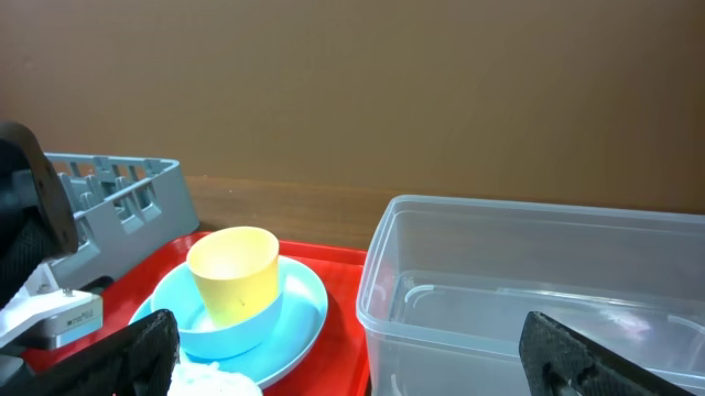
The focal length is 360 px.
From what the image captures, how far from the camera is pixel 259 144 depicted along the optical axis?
660 mm

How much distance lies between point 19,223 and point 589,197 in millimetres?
653

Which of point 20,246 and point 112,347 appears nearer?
point 112,347

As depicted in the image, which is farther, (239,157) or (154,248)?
(239,157)

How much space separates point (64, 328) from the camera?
23.4cm

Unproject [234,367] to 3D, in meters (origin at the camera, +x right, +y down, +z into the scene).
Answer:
(-0.094, 0.140, 0.290)

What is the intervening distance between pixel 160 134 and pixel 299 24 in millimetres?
367

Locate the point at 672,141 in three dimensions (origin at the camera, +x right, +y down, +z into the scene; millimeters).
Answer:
(448, -77, 491)

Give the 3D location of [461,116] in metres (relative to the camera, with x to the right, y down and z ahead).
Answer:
(0.172, -0.125, 0.549)

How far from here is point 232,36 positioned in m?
0.585

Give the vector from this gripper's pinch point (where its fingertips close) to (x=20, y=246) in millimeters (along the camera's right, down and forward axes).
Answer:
(-151, -12, 68)

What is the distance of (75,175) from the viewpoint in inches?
21.08

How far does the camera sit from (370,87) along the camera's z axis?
0.565 meters

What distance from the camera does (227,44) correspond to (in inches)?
23.35

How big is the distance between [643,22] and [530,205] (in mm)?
324

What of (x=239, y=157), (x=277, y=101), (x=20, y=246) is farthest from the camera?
(x=239, y=157)

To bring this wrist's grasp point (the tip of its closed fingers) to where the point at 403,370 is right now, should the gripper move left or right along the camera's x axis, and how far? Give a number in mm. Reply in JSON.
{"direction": "right", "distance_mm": 38}

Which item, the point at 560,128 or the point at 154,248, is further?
the point at 560,128

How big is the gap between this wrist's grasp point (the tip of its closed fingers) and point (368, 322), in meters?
0.127

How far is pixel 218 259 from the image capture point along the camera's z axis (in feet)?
1.007

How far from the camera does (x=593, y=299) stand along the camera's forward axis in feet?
1.132

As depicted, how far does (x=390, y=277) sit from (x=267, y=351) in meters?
0.123

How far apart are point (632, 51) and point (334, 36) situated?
1.327 ft

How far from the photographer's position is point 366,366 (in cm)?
29.2

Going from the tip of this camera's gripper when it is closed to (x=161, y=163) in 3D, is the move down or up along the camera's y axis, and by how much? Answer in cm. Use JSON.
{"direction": "up", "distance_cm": 8.2}

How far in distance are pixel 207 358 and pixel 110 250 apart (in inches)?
7.67

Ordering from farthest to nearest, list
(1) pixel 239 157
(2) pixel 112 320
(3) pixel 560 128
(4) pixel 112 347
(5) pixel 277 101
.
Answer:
(1) pixel 239 157 > (5) pixel 277 101 > (3) pixel 560 128 > (2) pixel 112 320 > (4) pixel 112 347
